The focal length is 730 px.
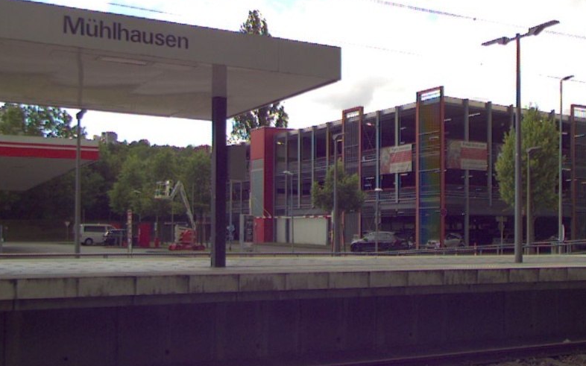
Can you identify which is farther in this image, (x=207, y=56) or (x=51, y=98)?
(x=51, y=98)

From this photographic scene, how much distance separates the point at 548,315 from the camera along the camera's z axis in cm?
1165

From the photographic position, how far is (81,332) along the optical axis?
8.06 metres

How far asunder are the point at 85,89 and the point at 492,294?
670 centimetres

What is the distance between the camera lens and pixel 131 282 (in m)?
7.64

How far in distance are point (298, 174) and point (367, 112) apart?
39.9 ft

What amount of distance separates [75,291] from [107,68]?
300 centimetres

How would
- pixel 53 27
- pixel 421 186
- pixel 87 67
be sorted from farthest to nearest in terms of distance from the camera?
pixel 421 186 → pixel 87 67 → pixel 53 27

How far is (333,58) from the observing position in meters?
9.46

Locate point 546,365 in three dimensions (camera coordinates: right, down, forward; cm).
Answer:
(311, 216, 895)

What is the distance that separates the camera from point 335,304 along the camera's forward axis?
969 cm

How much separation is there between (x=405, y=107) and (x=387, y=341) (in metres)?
51.2

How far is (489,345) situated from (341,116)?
178 ft

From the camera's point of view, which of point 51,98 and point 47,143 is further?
point 47,143

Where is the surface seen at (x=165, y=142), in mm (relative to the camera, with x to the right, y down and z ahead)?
(-12468, -3785, 72234)

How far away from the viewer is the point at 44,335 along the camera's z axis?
7856 mm

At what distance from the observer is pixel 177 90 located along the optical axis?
10.7 metres

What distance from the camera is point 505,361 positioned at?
8.91 m

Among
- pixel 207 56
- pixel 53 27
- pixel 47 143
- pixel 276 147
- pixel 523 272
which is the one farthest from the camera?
pixel 276 147

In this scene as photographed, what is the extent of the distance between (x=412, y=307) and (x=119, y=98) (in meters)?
5.35

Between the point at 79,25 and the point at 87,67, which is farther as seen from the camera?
the point at 87,67

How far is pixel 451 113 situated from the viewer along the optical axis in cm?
6188

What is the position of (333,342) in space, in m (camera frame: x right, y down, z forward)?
(0.54, 2.03, 9.62)
